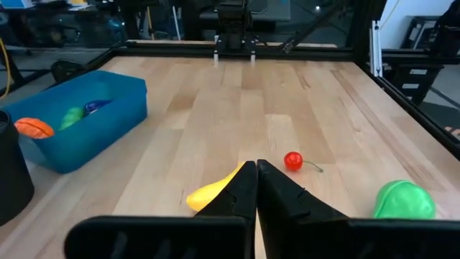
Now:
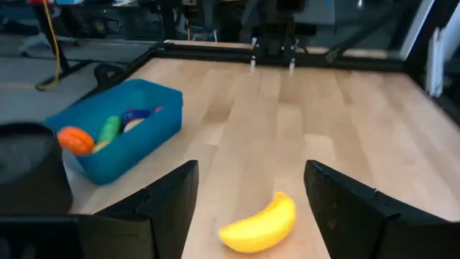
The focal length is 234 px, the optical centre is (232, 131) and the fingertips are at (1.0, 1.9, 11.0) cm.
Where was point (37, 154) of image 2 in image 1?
out of view
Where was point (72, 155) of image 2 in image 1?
[31, 140]
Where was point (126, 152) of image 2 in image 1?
[89, 139]
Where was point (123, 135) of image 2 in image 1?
[86, 119]
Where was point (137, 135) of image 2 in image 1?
[99, 120]
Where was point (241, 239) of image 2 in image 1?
[206, 200]
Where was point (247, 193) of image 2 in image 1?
[213, 166]
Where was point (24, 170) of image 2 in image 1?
out of view
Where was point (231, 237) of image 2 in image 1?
[198, 200]
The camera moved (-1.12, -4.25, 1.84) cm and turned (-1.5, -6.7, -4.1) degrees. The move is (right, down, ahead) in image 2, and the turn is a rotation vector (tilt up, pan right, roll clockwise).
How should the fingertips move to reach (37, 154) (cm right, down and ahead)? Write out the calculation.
In image 1: out of view, so can't triangulate
Depth ≈ 24.8 cm
Right of the camera ≈ -20.9 cm
Down from the camera ≈ 2.4 cm
From the fingertips = (right, down, depth) - fingertips = (-20.9, 2.4, 24.8) - (1.0, 1.9, 11.0) = (-21.9, 0.5, 13.8) cm
Would the fingertips close on that exact spot? no
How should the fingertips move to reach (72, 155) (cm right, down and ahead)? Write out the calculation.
In image 1: (31, 140)
Lens distortion: small
With the camera's turn undone = (31, 140) rotated by (1.5, 6.7, 4.1) degrees = (74, 121)
Disparity in y = 121 - 155 = -34 px
Pixels from centre = 121 - 131 = -10 px
Depth = (focal length * move down - pixels from centre * move ahead) / disparity = (234 * (-4.25) - (-10) * 1.84) / (-34) = (-994.5 - (-18.4)) / (-34) = -976.1 / (-34) = 28.7 cm
Right of the camera ≈ -19.8 cm
Down from the camera ≈ 3.0 cm
From the fingertips = (right, down, depth) - fingertips = (-19.8, 3.0, 28.7) - (1.0, 1.9, 11.0) = (-20.8, 1.1, 17.7) cm
Would the fingertips close on that exact spot? no
